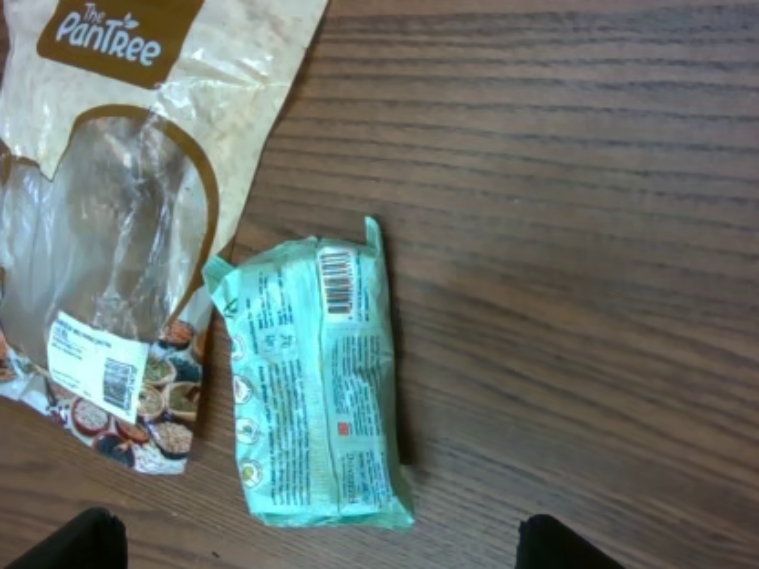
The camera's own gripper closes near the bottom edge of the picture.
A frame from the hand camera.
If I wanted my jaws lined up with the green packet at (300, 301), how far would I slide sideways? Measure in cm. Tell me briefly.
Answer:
Looks like 1.5 cm to the left.
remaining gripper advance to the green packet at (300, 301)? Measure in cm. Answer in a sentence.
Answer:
I'd say 14.9 cm.
